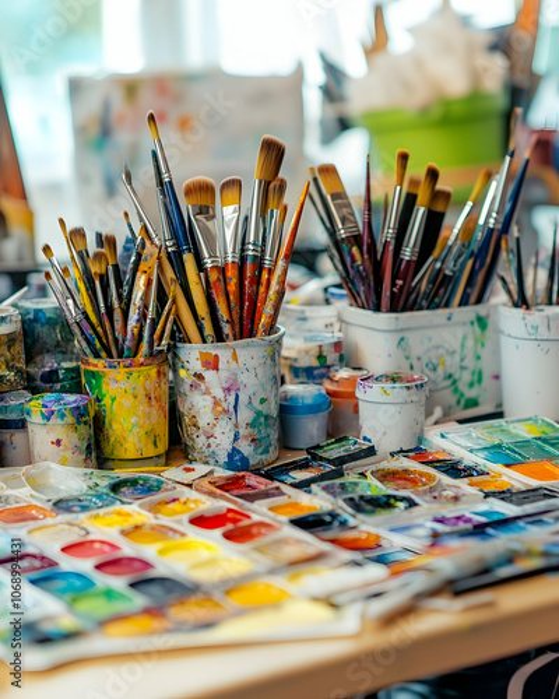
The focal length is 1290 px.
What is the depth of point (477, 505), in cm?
92.8
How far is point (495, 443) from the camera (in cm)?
105.3
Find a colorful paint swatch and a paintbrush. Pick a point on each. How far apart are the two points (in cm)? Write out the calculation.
Colorful paint swatch: pixel (90, 548), depth ≈ 87.4 cm
Paintbrush: pixel (253, 227), depth ≈ 106.1 cm
Offset in the image plane ≈ 25.9 cm
Depth offset = 106.1 - 87.4 = 18.7 cm
Distance = √(offset in the image plane² + depth offset²) = √(25.9² + 18.7²) = 31.9 cm
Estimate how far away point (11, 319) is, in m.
1.061
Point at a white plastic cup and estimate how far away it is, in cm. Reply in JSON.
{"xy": [391, 410], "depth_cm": 107.0}
